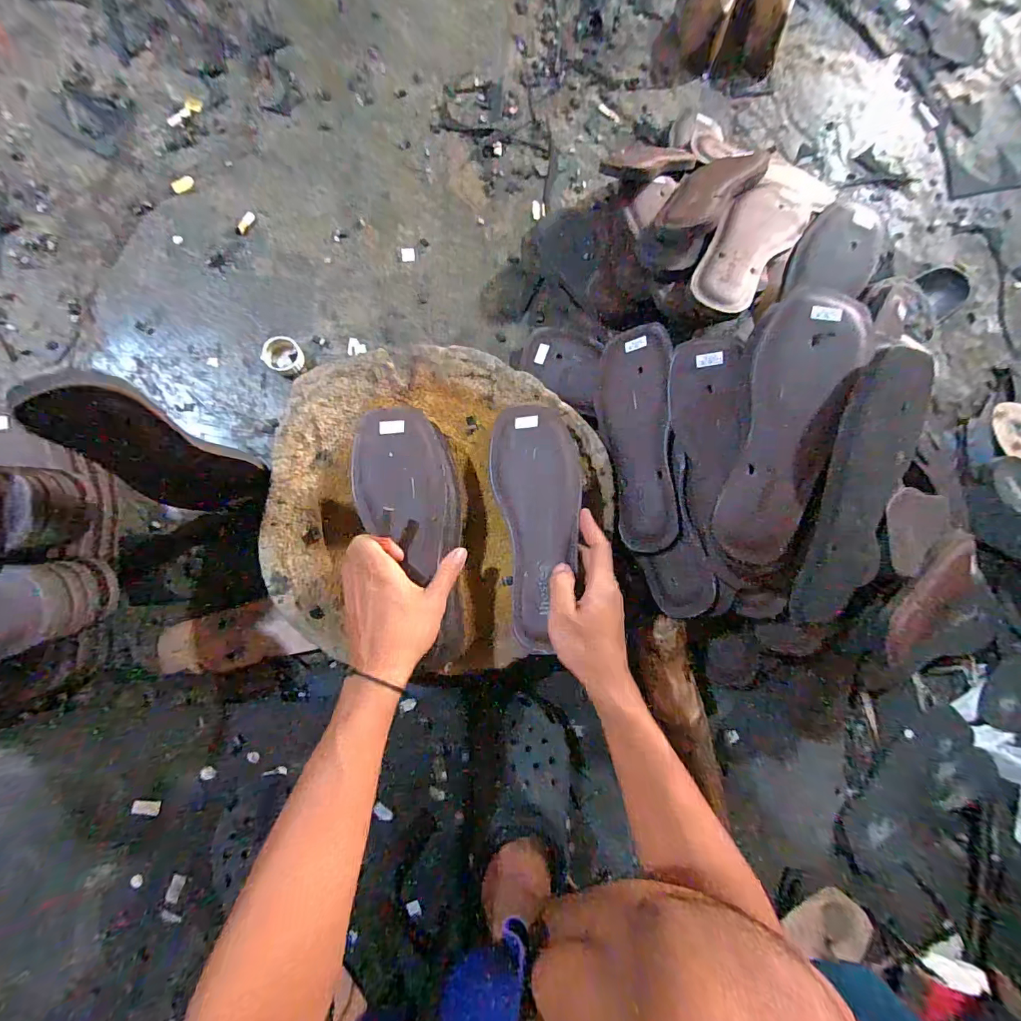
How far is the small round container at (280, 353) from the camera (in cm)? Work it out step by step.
Edges: (260, 356), (305, 356)
True span ≈ 5.5 cm
Span in the image = 305 - 260 = 45 px
Focal length ≈ 440 px
Depth = focal length · true span / span in the image = 440 · 5.5 / 45 = 53.8 cm
